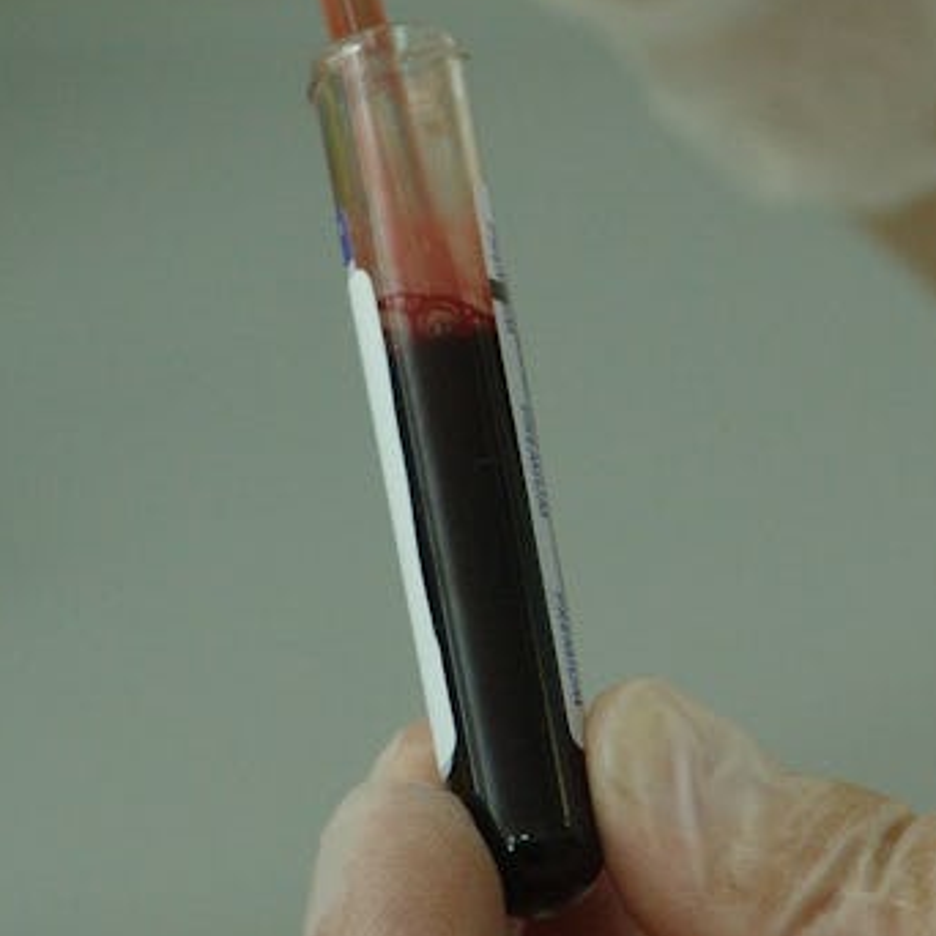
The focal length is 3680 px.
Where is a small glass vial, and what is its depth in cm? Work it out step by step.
Position in the image: (461, 455)
Edges: (379, 28), (551, 907)
Size in the image = √((551 - 379)² + (907 - 28)²) = 896 px
Physical size ≈ 7.4 cm
Depth = focal length × physical size / size in the image = 3680 × 7.4 / 896 = 30.4 cm
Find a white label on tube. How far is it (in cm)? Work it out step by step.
Position in the image: (532, 480)
Edges: (483, 190), (581, 743)
Size in the image = √((581 - 483)² + (743 - 190)²) = 562 px
Physical size ≈ 4.7 cm
Depth = focal length × physical size / size in the image = 3680 × 4.7 / 562 = 30.8 cm
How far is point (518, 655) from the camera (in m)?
0.30
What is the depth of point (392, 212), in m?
0.31
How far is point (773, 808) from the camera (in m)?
0.30
